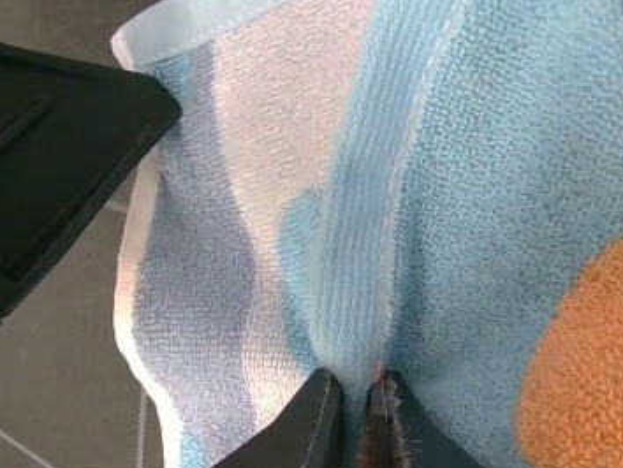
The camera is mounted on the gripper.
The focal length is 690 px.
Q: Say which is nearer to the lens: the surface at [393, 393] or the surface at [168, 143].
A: the surface at [393, 393]
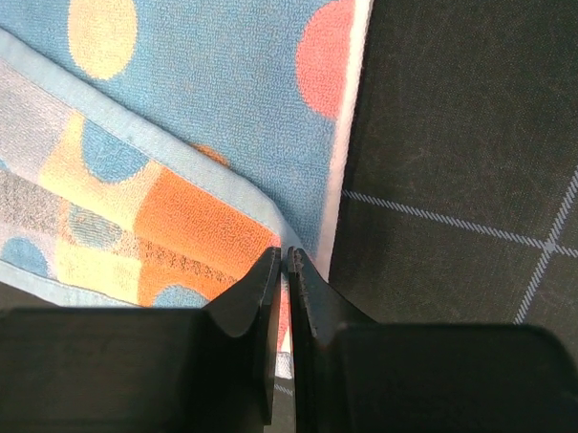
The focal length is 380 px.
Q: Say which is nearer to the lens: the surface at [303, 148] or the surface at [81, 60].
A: the surface at [303, 148]
